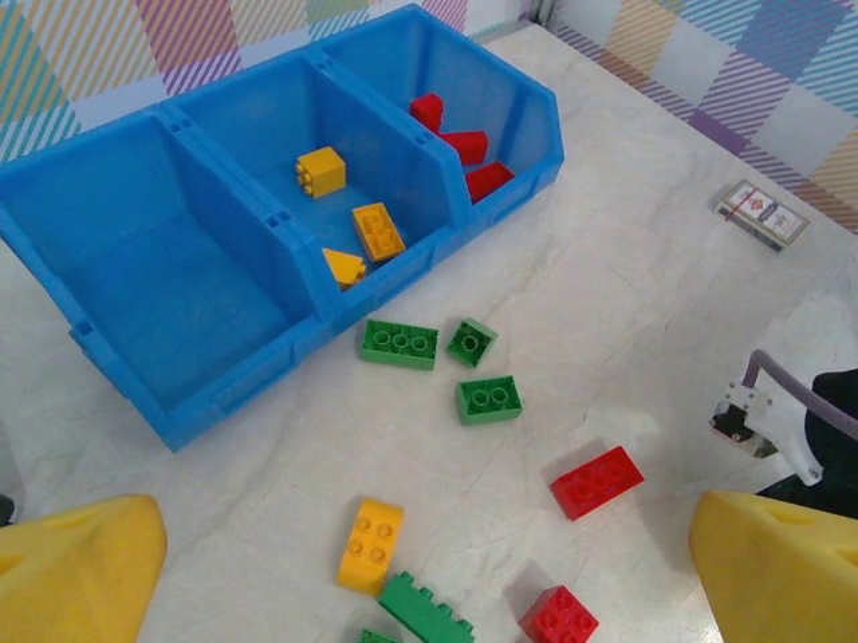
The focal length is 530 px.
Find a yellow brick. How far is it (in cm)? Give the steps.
Position in the image: (368, 556)
Edges: (349, 540), (393, 553)
Span in the image = √((393 − 349)² + (553 − 540)²) = 46 px
Real span ≈ 3.1 cm
Depth = focal length × real span ÷ span in the image = 530 × 3.1 ÷ 46 = 35.7 cm
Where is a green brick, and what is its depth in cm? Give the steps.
Position in the image: (397, 344)
Edges: (363, 339), (436, 350)
Span in the image = √((436 − 363)² + (350 − 339)²) = 74 px
Real span ≈ 6.4 cm
Depth = focal length × real span ÷ span in the image = 530 × 6.4 ÷ 74 = 45.8 cm
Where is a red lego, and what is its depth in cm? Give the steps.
Position in the image: (582, 489)
Edges: (560, 503), (632, 462)
Span in the image = √((632 − 560)² + (503 − 462)²) = 83 px
Real span ≈ 6.7 cm
Depth = focal length × real span ÷ span in the image = 530 × 6.7 ÷ 83 = 42.8 cm
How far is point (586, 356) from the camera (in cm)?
48.7
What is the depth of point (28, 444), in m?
0.393
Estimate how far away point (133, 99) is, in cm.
52.1
